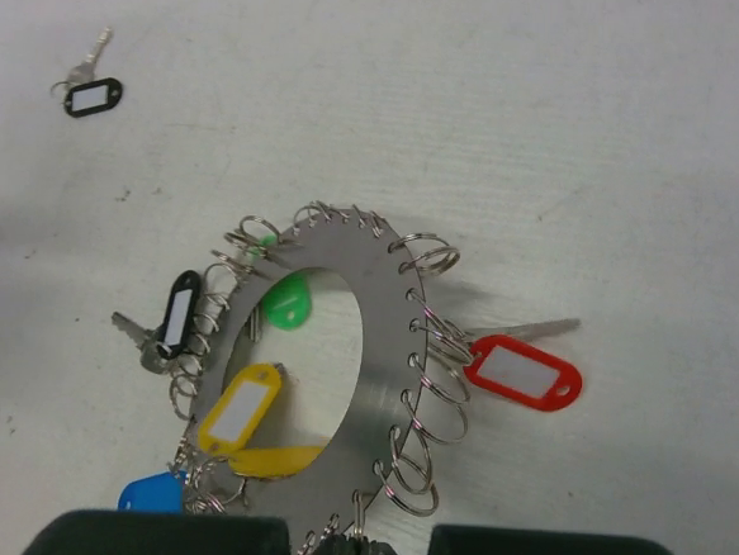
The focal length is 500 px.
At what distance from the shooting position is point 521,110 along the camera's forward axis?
0.673ft

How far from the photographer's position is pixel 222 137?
0.262 meters

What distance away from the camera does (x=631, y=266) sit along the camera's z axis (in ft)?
0.593

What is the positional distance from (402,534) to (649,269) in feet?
0.447

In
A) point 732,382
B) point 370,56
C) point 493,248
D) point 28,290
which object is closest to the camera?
point 732,382

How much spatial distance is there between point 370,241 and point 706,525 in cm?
14.4

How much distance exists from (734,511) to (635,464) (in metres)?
0.029

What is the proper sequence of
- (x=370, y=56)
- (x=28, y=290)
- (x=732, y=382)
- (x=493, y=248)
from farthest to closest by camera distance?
1. (x=28, y=290)
2. (x=370, y=56)
3. (x=493, y=248)
4. (x=732, y=382)

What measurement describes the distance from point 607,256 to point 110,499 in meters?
0.261

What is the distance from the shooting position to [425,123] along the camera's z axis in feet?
0.722

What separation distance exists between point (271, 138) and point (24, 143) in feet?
0.646

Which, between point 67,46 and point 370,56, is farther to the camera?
point 67,46

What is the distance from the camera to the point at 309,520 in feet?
0.520

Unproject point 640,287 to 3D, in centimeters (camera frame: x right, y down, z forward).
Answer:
(9.7, 0.3, 17.9)

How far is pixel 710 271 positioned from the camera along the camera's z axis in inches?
6.75

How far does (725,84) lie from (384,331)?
5.90 inches

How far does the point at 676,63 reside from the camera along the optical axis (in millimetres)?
186

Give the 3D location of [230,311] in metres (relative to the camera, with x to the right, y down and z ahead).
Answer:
(-0.065, 0.016, 0.230)

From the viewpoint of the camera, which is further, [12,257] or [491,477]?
[12,257]

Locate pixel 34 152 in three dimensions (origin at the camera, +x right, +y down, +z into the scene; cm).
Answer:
(-21.9, -8.2, 31.9)

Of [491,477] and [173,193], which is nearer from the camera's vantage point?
[491,477]

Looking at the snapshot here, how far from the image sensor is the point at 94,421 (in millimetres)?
263

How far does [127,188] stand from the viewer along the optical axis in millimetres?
282
